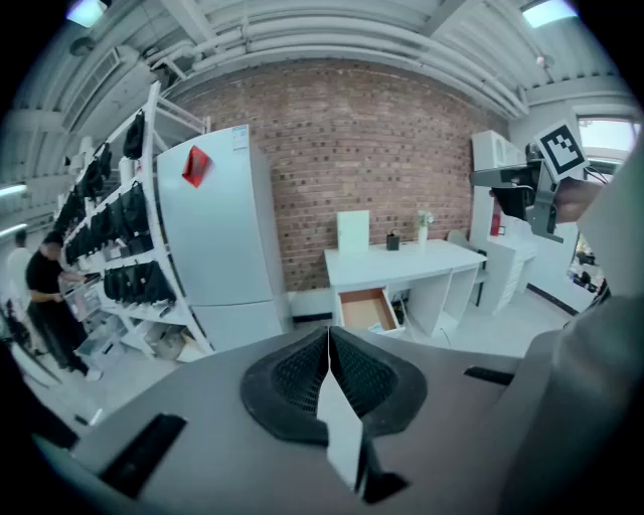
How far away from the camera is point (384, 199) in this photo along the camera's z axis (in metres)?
1.228

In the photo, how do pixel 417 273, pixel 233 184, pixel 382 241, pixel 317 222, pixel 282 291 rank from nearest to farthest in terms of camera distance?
1. pixel 233 184
2. pixel 417 273
3. pixel 282 291
4. pixel 317 222
5. pixel 382 241

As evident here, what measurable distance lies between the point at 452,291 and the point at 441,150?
1372mm

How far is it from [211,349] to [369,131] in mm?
2039

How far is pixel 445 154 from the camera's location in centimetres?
111.0

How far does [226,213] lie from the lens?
58.7 centimetres

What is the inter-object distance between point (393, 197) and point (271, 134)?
1148 millimetres

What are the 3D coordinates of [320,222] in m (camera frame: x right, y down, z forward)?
(-0.029, -0.269, 1.243)

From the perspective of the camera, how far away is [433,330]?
3.458ft

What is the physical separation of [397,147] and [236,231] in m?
1.400

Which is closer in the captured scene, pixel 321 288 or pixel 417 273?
pixel 417 273

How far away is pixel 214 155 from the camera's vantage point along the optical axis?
0.495m

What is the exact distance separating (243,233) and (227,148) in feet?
1.246

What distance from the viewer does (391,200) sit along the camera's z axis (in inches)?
48.67

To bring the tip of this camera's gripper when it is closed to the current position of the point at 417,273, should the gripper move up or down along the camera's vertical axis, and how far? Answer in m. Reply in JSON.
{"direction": "down", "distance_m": 0.051}

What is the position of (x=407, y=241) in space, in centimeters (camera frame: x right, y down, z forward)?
(80.6, -12.8, 136.6)

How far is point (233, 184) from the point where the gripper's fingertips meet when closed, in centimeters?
68.7

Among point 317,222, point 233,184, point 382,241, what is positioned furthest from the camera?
point 382,241

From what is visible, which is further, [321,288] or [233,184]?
[321,288]

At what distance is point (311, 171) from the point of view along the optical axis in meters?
1.100

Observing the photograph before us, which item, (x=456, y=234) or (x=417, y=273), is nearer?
(x=417, y=273)

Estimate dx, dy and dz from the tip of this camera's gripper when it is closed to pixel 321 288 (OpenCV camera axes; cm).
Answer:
(-3.2, 26.7, 133.2)

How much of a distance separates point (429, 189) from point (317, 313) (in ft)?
5.416

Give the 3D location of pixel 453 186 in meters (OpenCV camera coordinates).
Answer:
(1.355, -0.720, 1.227)

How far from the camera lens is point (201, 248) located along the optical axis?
0.614 meters

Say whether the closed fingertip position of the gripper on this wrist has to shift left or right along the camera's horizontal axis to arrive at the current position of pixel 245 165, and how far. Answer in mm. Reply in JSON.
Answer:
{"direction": "left", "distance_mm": 337}

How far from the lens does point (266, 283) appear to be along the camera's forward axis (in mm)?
722
